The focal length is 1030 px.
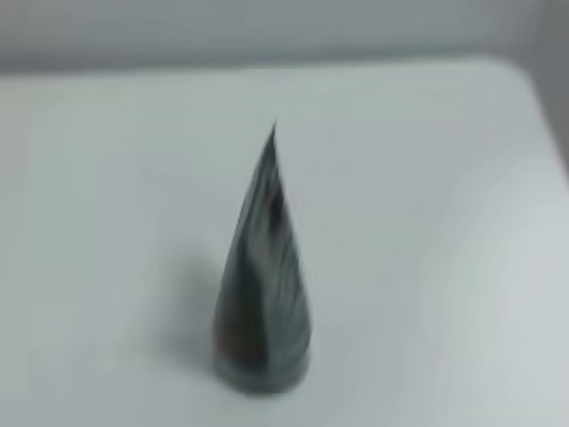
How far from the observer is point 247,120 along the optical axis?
71.0 centimetres

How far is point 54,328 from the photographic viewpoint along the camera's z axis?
55.7 cm

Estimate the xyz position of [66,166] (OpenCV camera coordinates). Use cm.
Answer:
(-14.0, -3.1, 66.1)

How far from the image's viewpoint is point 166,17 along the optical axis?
28.75 inches

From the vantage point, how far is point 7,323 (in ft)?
1.83

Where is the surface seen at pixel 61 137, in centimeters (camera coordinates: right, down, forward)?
(-14.8, -5.1, 68.3)

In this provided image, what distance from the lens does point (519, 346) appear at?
1.868 feet

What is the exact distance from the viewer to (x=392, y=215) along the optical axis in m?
0.65

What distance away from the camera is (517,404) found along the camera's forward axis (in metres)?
0.54

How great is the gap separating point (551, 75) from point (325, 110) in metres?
0.20

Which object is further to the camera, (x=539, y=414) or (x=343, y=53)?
(x=343, y=53)

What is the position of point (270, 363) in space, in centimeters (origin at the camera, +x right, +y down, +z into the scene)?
(-0.7, 7.5, 50.8)

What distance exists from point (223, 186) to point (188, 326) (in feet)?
0.40

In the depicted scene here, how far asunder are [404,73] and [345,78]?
0.04 m

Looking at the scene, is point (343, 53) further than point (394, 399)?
Yes

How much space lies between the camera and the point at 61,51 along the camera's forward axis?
740 mm

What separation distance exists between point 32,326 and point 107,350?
4.5cm

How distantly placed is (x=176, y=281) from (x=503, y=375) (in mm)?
190

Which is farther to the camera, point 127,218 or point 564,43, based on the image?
point 564,43

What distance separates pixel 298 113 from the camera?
72.0cm
